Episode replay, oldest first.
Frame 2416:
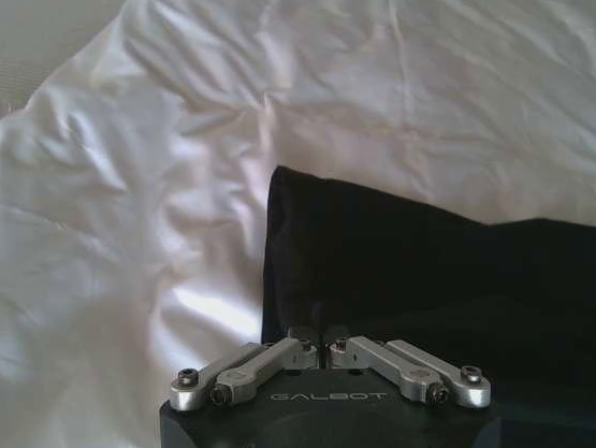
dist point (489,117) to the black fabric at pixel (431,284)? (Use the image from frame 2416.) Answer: 0.327 m
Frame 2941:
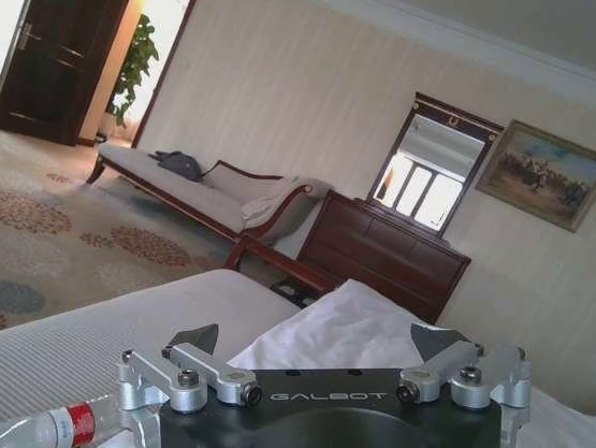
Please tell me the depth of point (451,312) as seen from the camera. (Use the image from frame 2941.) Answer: 3.494 m
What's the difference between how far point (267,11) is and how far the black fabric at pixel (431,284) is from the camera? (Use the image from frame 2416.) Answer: 0.294 m
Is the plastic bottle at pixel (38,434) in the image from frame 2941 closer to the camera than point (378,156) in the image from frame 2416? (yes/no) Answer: no
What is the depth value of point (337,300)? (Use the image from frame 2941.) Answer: 1.435 m
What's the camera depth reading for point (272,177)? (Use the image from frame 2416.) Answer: 0.389 m
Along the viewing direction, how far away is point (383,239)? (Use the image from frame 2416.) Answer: 0.348 m
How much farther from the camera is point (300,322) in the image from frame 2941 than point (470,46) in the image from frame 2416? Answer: 0.464 m
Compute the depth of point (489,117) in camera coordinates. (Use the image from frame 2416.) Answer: 0.558 m
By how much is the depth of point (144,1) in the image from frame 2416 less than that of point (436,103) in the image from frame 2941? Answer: 2.842 m
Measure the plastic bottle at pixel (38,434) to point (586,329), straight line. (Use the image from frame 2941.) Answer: 3.730 m
